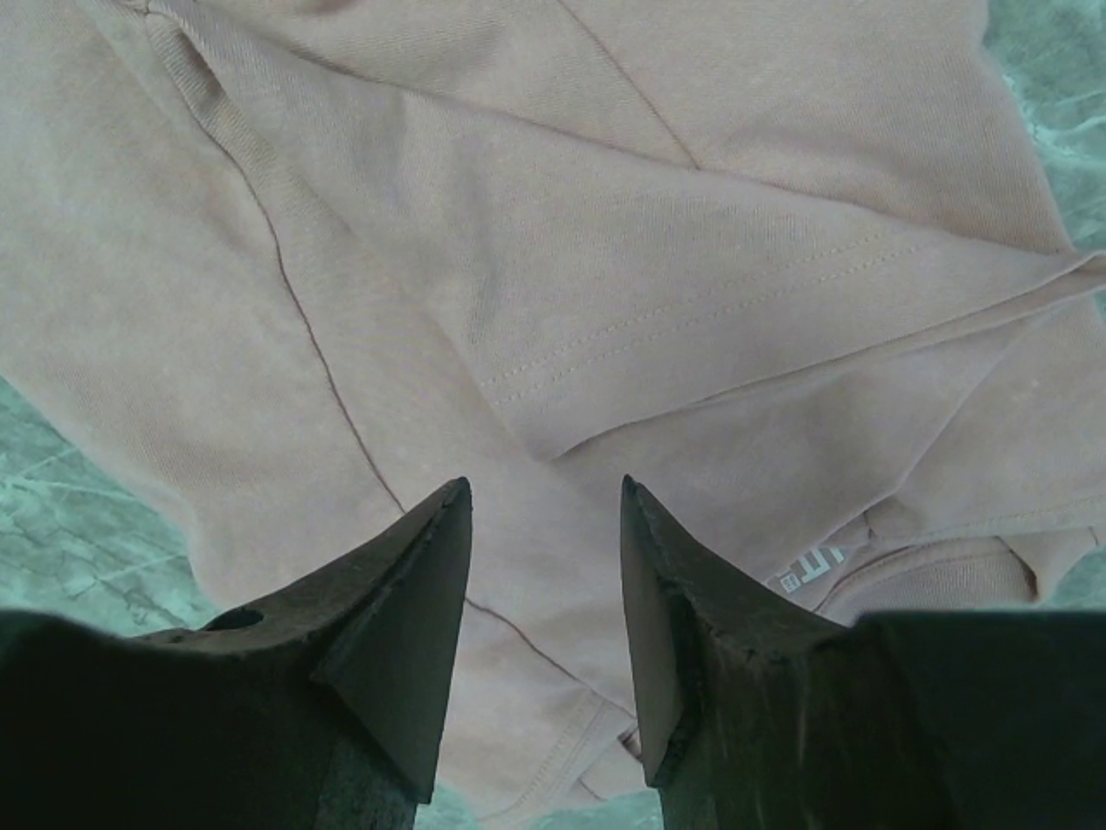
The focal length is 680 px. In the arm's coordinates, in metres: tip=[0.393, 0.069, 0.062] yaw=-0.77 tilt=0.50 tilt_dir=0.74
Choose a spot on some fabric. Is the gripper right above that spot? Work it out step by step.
Fabric: at (343, 255)
Where the gripper would land: (543, 424)
Gap right in the image ~ -0.049 m
Gap up in the image ~ 0.047 m
Image right, in the arm's axes = (cos(yaw), sin(yaw)) = (cos(-0.77), sin(-0.77)) = (0.718, -0.696)
Image up, in the arm's axes = (-sin(yaw), cos(yaw)) = (0.696, 0.718)
Move = gap right * image right + gap up * image up = -0.049 * (0.718, -0.696) + 0.047 * (0.696, 0.718) = (-0.002, 0.068) m
Goal = tip + move = (0.393, 0.069) + (-0.002, 0.068) = (0.391, 0.137) m
Distance to move = sqrt((-0.002)**2 + 0.068**2) = 0.068 m
Lined up (within 0.02 m)? 0.068 >= 0.02, so no
